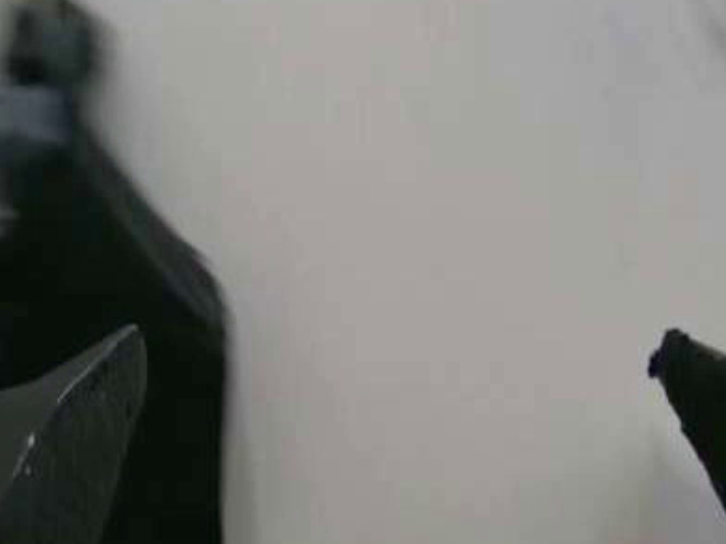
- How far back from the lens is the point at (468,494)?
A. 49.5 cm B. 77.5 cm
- A. 49.5 cm
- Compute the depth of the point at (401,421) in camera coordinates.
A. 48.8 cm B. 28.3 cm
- A. 48.8 cm
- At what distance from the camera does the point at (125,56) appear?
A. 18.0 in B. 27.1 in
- A. 18.0 in
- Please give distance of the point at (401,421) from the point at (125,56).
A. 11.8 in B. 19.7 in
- A. 11.8 in
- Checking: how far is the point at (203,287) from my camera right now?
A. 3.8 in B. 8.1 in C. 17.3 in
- C. 17.3 in
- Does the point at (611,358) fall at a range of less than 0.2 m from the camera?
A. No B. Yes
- A. No
